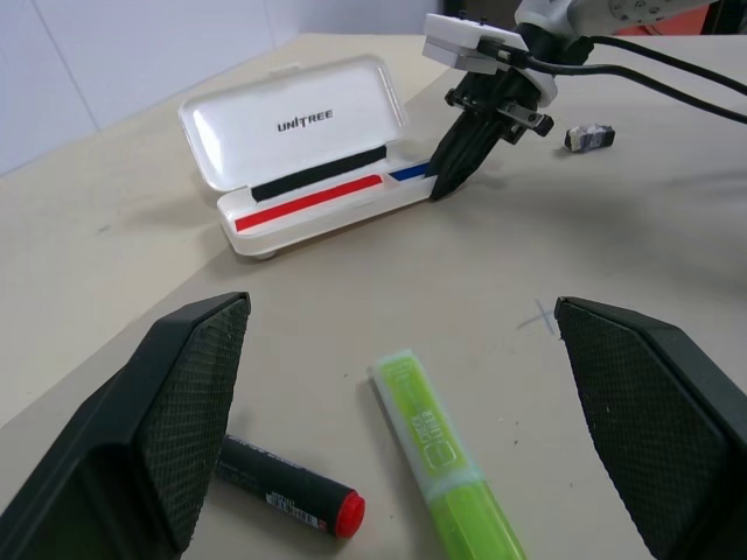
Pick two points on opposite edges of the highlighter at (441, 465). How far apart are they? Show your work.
Actual size ≈ 2.3 cm
Opposite edges: (416, 479), (466, 452)
Apparent size = √((466 - 416)² + (479 - 452)²) = 57 px
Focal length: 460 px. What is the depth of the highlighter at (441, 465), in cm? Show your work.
Distance = focal length · actual size / apparent size = 460 · 2.3 / 57 = 18.6 cm
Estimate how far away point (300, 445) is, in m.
0.211
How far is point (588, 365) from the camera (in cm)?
8.9
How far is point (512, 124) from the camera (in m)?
0.344
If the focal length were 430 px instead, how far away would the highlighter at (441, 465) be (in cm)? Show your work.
Distance = focal length · actual size / apparent size = 430 · 2.3 / 57 = 17.4 cm
